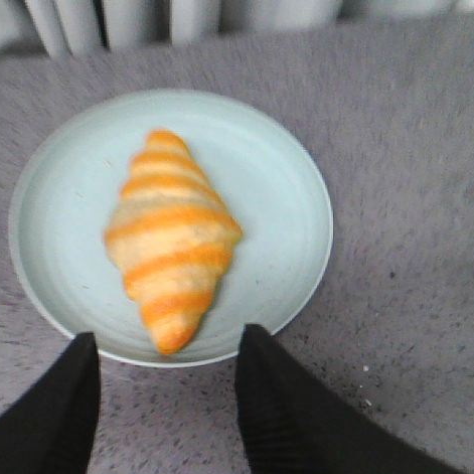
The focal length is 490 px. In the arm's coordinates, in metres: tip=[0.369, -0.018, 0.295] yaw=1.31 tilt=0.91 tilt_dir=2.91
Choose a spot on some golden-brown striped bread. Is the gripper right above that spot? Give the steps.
Golden-brown striped bread: at (172, 233)
Spot straight below the gripper: (185, 461)
Offset right in the picture ~ -0.002 m
Offset up in the picture ~ 0.115 m
Picture right, in the arm's axes = (cos(yaw), sin(yaw)) = (cos(1.31), sin(1.31)) = (0.258, 0.966)
Picture up, in the arm's axes = (-sin(yaw), cos(yaw)) = (-0.966, 0.258)
Move = offset right * picture right + offset up * picture up = -0.002 * (0.258, 0.966) + 0.115 * (-0.966, 0.258) = (-0.112, 0.028) m
New position = tip + move = (0.369, -0.018) + (-0.112, 0.028) = (0.257, 0.010) m
Length of the move = sqrt((-0.112)**2 + 0.028**2) = 0.115 m
Lined up (within 0.02 m)? 0.115 >= 0.02, so no
